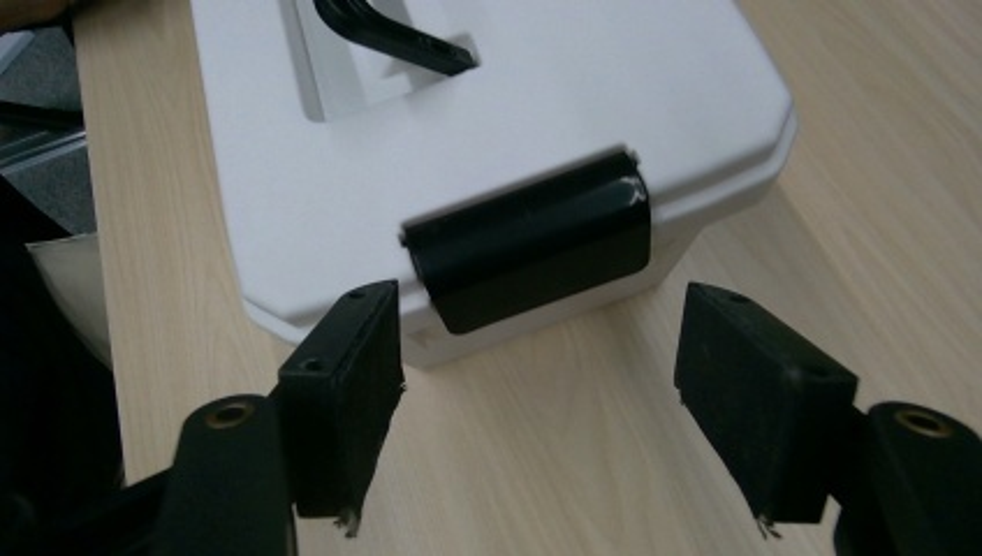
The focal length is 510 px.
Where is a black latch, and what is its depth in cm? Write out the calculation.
Pixel: (550, 239)
Opposite edges: (425, 283), (647, 204)
Apparent size = √((647 - 425)² + (283 - 204)²) = 236 px
Actual size ≈ 6.5 cm
Depth = focal length · actual size / apparent size = 510 · 6.5 / 236 = 14.0 cm
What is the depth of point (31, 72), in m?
1.319
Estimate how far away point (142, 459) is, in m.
0.281
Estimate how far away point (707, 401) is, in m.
0.092
